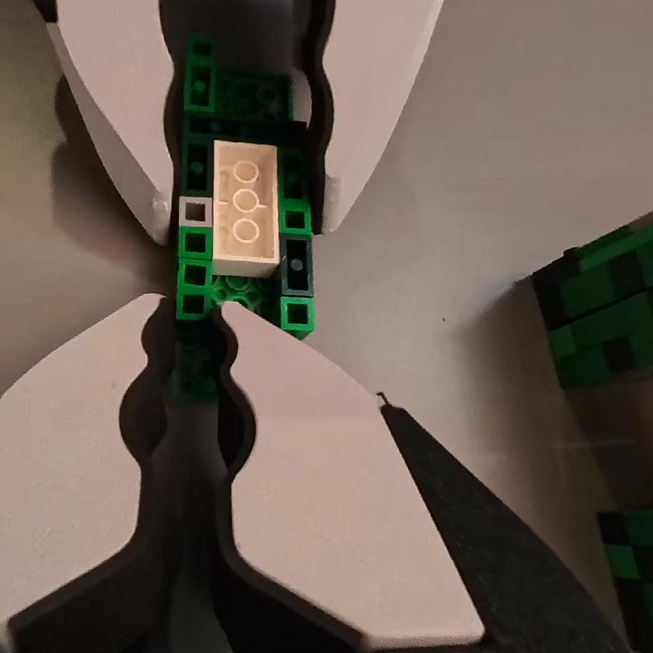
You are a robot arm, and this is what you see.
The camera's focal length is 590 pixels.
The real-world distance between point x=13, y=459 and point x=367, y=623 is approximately 5.0 cm.
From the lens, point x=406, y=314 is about 17.1 cm away.
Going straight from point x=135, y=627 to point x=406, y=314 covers 11.7 cm.
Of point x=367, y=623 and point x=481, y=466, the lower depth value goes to point x=367, y=623.
